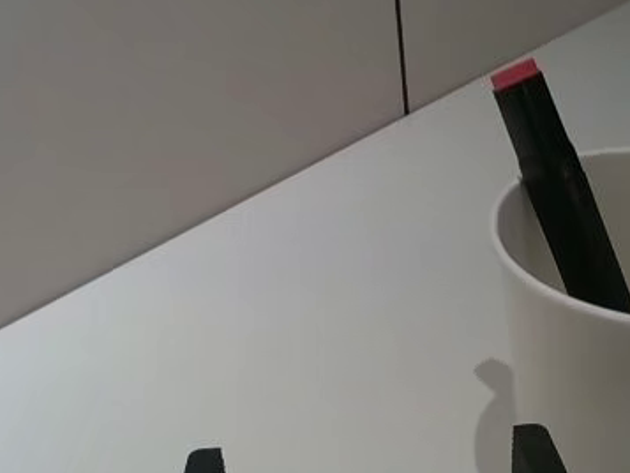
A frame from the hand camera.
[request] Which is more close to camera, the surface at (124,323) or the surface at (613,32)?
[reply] The surface at (124,323).
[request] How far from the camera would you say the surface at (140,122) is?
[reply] 393 mm.
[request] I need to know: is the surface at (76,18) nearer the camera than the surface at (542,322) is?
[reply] No.
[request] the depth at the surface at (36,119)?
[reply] 355 mm.
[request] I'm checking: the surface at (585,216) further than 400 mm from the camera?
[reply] No.
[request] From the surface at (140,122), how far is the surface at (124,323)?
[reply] 112 mm.
